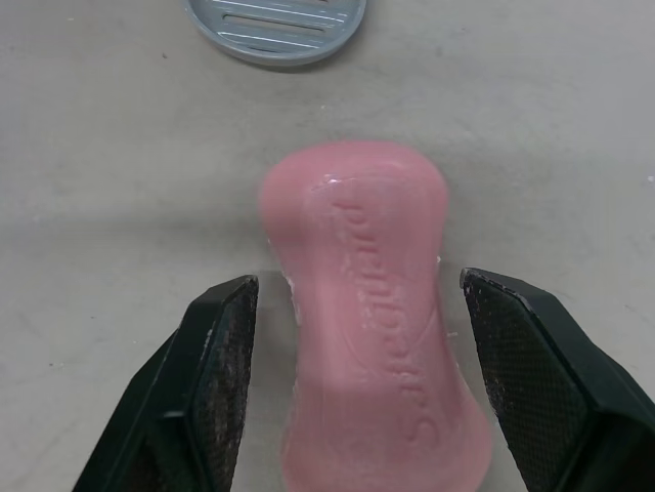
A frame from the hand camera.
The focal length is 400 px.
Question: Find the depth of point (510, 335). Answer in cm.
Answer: About 7.8 cm

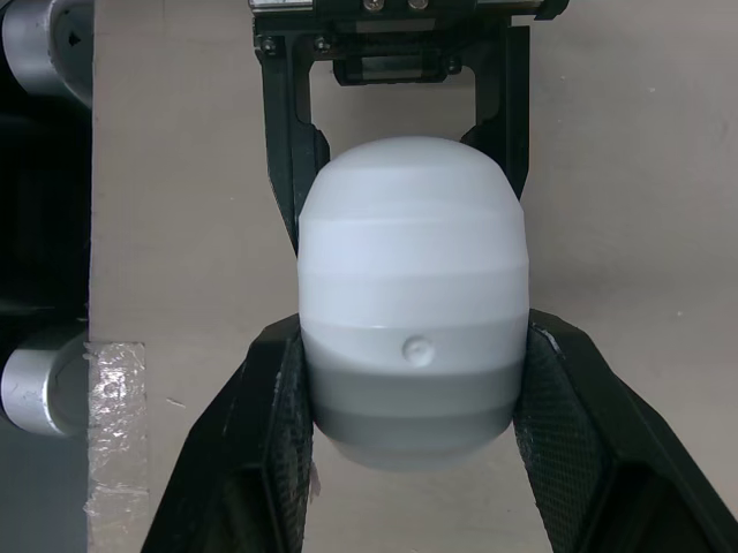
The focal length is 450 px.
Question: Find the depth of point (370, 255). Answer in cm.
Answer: About 7.5 cm

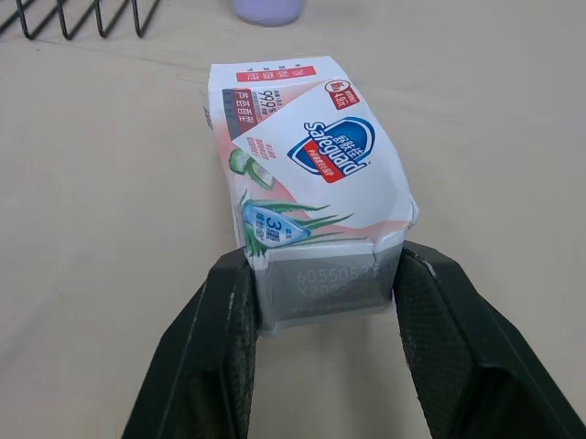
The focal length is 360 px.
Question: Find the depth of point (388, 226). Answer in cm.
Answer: About 8.9 cm

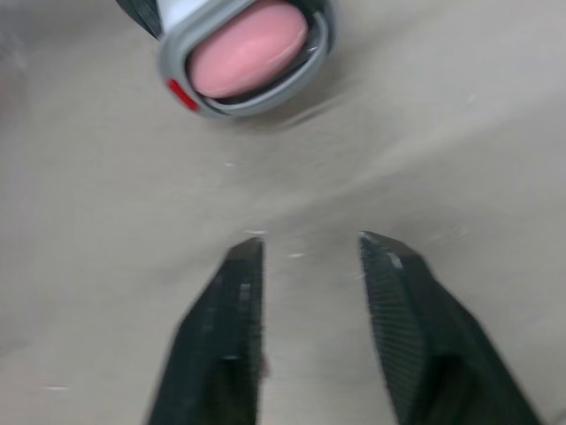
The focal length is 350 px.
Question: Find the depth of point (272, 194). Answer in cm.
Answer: About 16.8 cm

